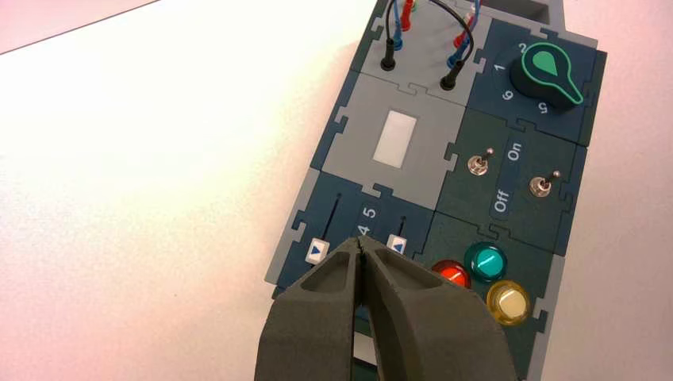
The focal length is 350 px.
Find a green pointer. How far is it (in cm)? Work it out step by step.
Position in the image: (540, 77)
Endpoints: (532, 44), (553, 106)
Apparent size = sqrt((553 - 532)^2 + (106 - 44)^2) = 65 px
True size: about 5.6 cm
Distance from the camera = focal length * true size / apparent size = 350 * 5.6 / 65 = 30.2 cm
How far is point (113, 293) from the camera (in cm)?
34.8
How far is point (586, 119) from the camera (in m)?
0.300
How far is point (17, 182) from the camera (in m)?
0.378
